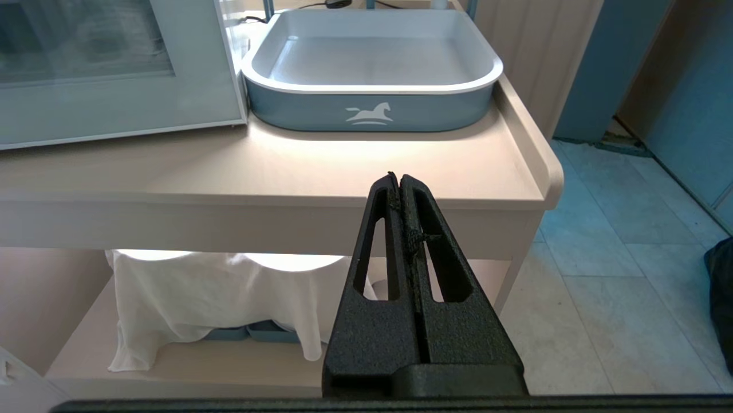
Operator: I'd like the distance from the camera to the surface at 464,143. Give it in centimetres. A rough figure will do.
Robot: Approx. 45 centimetres.
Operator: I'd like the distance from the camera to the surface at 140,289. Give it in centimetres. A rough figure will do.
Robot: Approx. 68 centimetres.
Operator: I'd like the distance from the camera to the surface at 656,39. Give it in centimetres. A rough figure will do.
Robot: Approx. 187 centimetres.
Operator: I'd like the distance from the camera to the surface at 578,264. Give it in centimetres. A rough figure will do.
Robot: Approx. 139 centimetres.
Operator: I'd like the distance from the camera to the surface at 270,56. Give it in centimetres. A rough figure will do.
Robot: Approx. 58 centimetres.
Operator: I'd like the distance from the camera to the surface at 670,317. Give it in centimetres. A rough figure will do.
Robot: Approx. 125 centimetres.
